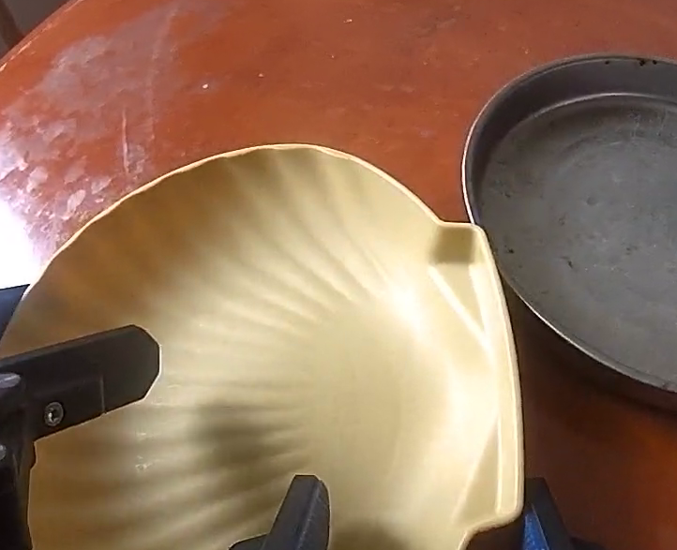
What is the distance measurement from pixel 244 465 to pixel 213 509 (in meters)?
0.014

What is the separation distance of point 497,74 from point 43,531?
22.6 centimetres

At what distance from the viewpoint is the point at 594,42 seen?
0.231 m

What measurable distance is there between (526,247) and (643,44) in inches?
5.69

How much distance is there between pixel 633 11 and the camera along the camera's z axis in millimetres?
246

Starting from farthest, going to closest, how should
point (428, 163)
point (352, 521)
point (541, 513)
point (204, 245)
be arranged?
point (428, 163) → point (204, 245) → point (352, 521) → point (541, 513)

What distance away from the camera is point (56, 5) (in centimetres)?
101.7

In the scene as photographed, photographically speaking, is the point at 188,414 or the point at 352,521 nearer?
the point at 352,521

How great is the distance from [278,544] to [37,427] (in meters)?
0.056

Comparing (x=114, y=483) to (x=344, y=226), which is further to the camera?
(x=344, y=226)

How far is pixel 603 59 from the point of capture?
0.185 m

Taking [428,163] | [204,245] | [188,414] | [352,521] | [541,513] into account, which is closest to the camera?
[541,513]

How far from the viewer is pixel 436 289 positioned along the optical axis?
0.145 meters

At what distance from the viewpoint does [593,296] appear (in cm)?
15.4

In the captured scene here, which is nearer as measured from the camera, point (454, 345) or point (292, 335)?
point (454, 345)

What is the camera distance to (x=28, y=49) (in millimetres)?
341

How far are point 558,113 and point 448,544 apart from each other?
15.4 centimetres

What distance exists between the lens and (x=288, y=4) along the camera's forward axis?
0.950ft

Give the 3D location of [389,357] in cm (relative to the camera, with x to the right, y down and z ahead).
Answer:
(1.3, 2.1, 14.6)

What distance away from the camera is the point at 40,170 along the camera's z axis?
0.245m

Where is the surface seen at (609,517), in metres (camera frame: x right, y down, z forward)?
(0.064, 0.058, 0.119)

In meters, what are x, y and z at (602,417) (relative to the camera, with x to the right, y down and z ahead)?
(0.067, 0.036, 0.134)

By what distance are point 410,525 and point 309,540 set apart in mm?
29
